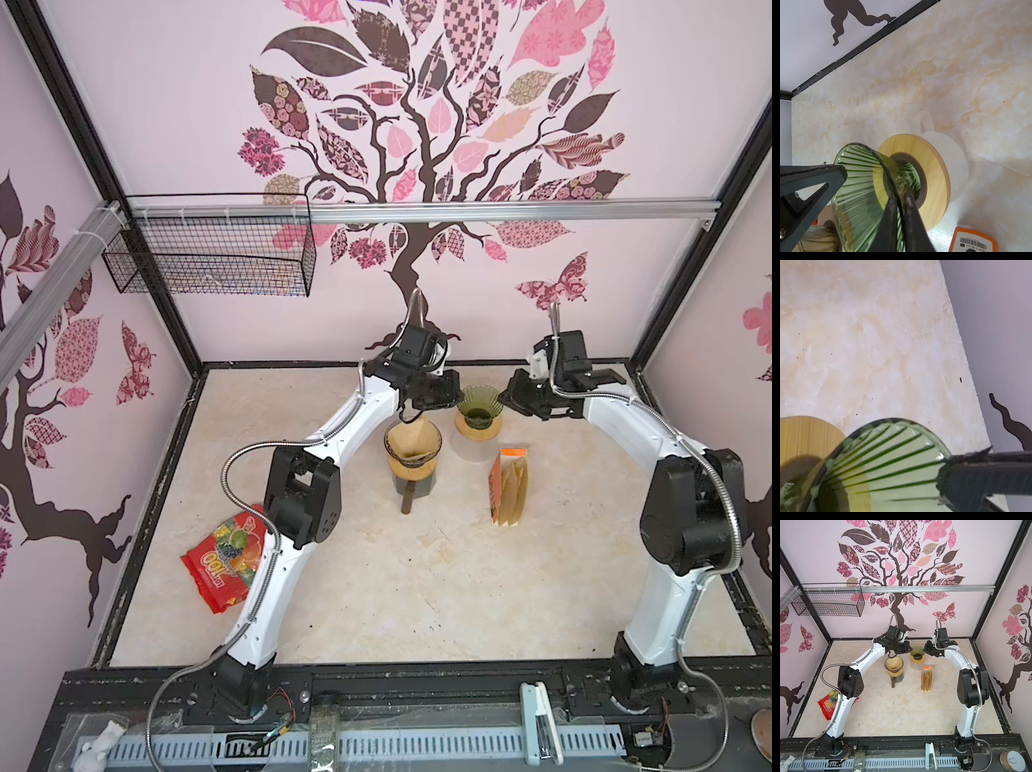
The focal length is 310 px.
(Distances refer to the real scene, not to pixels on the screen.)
**Question:** I want to know how far the point at (933, 295) is from the point at (1015, 284). No need to be exact. Don't use digits.
**Answer:** one hundred forty millimetres

**Question:** i need the depth for the point at (1015, 284)
No need to be exact. Don't use digits.
**Answer:** five hundred seventy-five millimetres

**Question:** For this image, determine the depth of the point at (856, 273). No need to be exact. Don't use digits.
**Answer:** three hundred sixty-eight millimetres

